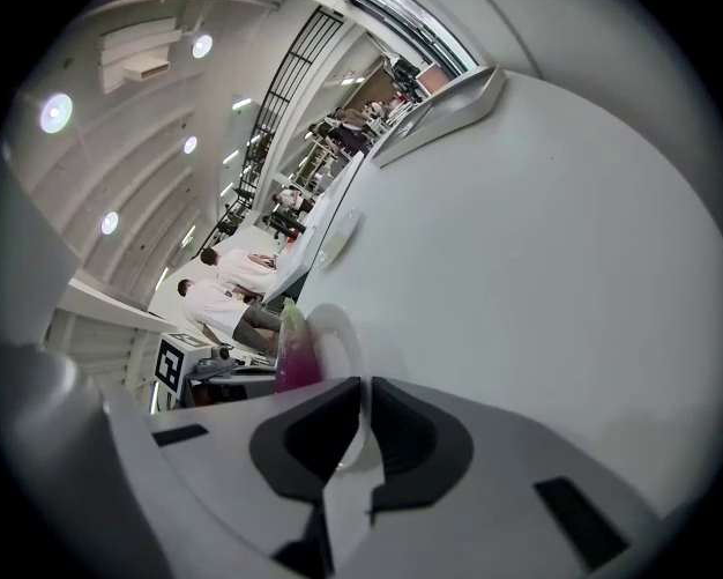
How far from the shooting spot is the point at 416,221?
7.27 inches

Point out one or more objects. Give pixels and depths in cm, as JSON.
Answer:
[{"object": "eggplant", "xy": [296, 350], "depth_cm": 13.7}]

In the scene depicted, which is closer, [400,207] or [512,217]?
[512,217]

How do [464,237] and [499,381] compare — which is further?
[464,237]

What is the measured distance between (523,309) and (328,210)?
65.7cm

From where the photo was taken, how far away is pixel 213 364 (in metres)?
0.182

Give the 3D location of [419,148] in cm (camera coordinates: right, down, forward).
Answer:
(10.7, -26.1, 26.3)

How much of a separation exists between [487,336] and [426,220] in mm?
132

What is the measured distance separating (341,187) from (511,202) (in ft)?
2.220

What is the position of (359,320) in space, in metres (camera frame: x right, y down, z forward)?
(-0.002, 0.035, 0.192)

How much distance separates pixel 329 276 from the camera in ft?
1.088

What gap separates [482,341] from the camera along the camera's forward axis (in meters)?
0.086

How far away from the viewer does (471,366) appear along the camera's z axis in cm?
8.5

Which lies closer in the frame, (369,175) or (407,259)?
(407,259)

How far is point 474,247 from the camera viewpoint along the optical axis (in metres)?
0.114

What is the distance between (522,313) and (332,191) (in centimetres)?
90.9

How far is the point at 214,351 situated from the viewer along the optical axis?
203mm

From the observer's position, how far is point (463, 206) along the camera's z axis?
0.447 ft
